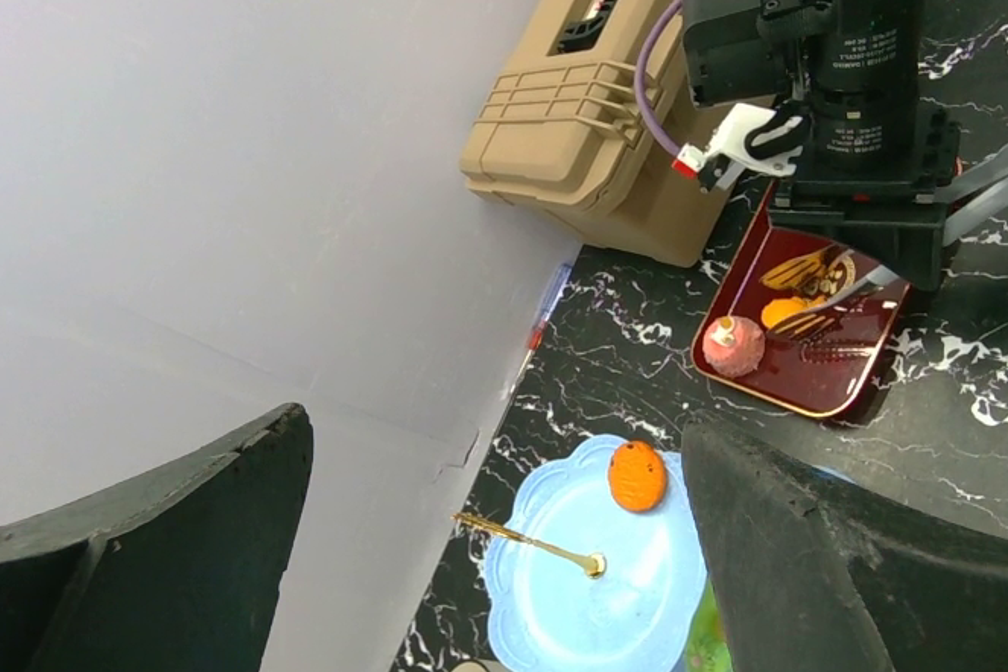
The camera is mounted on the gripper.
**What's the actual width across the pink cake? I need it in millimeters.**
53 millimetres.

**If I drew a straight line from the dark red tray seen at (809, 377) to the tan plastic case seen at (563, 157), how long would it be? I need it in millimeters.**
282 millimetres.

